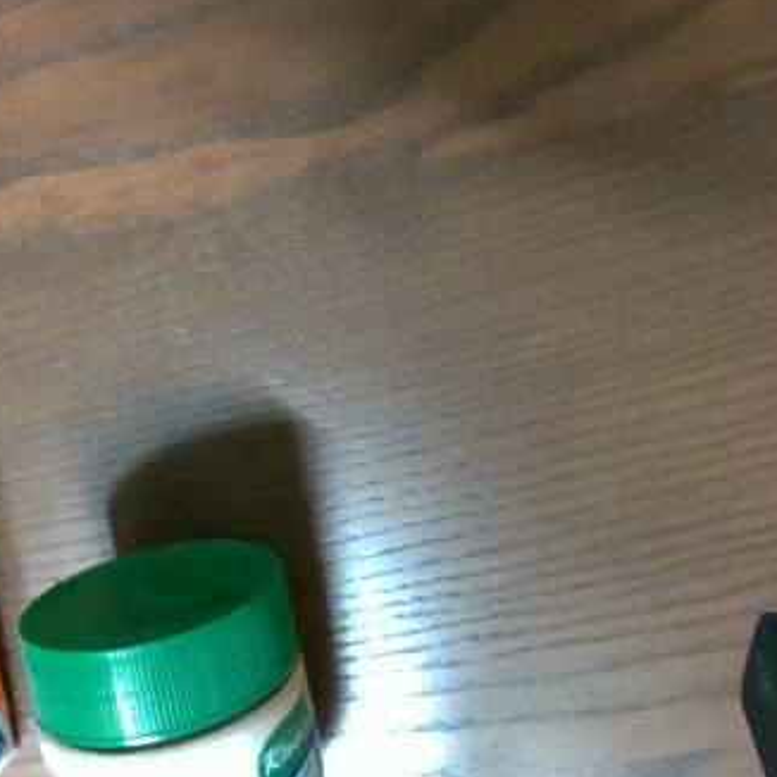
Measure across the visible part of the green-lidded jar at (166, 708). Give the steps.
True size: about 6.0 cm
Edge pixels: (41, 730), (306, 684)
Apparent size = sqrt((306 - 41)^2 + (730 - 684)^2) = 269 px
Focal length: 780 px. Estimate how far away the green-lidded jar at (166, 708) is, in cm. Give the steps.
Depth = focal length * true size / apparent size = 780 * 6.0 / 269 = 17.4 cm
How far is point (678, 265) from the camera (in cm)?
20.0
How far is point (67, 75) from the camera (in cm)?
20.5
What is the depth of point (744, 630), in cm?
21.6
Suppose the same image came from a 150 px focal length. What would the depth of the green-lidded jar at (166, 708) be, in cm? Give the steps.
Depth = focal length * true size / apparent size = 150 * 6.0 / 269 = 3.3 cm
